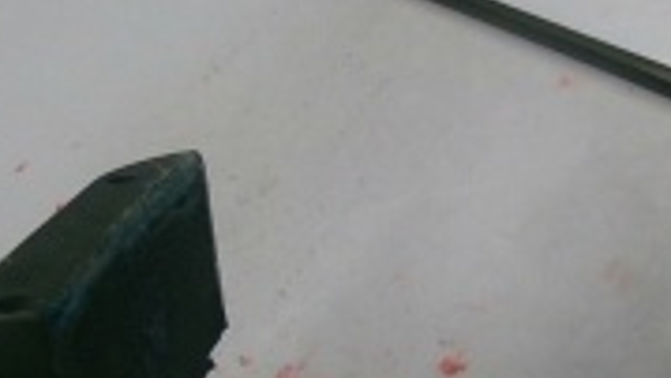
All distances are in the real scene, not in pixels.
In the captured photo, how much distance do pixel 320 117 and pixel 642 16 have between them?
7.4 cm

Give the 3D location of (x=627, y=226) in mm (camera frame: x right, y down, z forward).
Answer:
(53, 7, 141)

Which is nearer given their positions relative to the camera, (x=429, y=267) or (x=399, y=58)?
(x=429, y=267)

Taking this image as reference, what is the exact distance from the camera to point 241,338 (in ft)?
0.534

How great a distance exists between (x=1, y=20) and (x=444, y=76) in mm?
154

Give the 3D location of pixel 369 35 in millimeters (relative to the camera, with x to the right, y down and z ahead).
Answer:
(9, -36, 198)

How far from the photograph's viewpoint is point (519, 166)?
0.520 ft

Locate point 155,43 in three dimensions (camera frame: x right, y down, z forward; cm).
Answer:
(-4.6, -3.8, 23.1)

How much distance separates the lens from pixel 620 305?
0.438 feet

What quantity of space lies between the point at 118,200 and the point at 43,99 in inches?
5.88

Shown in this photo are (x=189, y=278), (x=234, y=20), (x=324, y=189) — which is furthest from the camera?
(x=234, y=20)

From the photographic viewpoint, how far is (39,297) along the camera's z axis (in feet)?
0.259

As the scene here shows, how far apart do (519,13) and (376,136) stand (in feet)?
0.135

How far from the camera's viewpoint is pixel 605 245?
14.1 cm

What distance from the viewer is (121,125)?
216 mm

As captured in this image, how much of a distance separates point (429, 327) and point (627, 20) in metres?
0.076

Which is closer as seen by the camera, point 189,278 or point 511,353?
point 189,278

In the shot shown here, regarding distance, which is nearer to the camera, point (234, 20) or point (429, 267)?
point (429, 267)

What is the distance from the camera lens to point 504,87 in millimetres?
171

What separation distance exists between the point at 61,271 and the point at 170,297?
0.019 meters

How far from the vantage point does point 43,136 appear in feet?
0.743

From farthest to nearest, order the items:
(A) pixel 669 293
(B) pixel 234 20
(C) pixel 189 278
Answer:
(B) pixel 234 20
(A) pixel 669 293
(C) pixel 189 278

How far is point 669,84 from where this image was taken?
0.494ft
